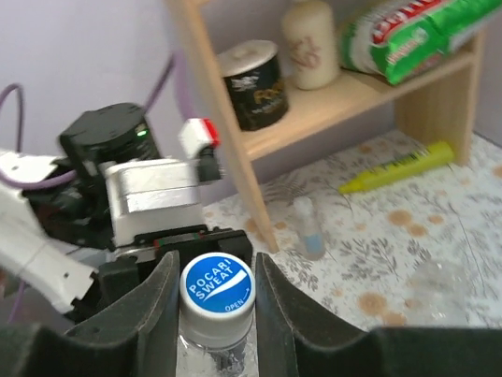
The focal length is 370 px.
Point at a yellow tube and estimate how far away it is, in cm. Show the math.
Position in the image: (435, 155)
Edges: (338, 191), (452, 149)
Span in pixels = sqrt((452 - 338)**2 + (191 - 149)**2) = 121 px
Actual span ~ 21.4 cm
Depth = focal length * actual span / span in pixels = 370 * 21.4 / 121 = 65.4 cm
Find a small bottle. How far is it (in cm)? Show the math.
Position in the image: (308, 22)
Edges: (286, 39), (334, 33)
Span in pixels = sqrt((334 - 286)**2 + (39 - 33)**2) = 48 px
Actual span ~ 7.4 cm
Depth = focal length * actual span / span in pixels = 370 * 7.4 / 48 = 57.0 cm
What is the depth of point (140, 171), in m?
0.186
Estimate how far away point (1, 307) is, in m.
0.796
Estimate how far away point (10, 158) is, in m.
0.363
